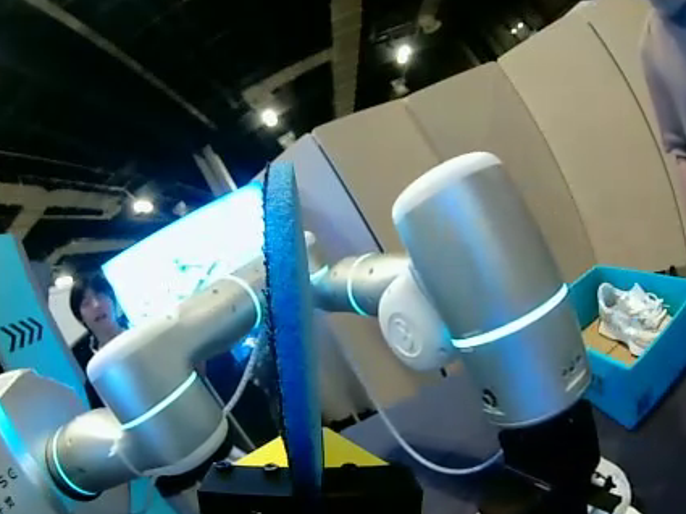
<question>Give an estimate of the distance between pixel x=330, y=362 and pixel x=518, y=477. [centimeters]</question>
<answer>211.7 centimeters</answer>
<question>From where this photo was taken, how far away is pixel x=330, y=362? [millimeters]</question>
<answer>2232 millimeters</answer>
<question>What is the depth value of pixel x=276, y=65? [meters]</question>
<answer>4.502 meters</answer>
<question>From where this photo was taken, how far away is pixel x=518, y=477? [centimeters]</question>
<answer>20.1 centimeters</answer>
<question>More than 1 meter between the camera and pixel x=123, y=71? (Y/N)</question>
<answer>Y</answer>
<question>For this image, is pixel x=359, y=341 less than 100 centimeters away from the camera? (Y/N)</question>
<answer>N</answer>
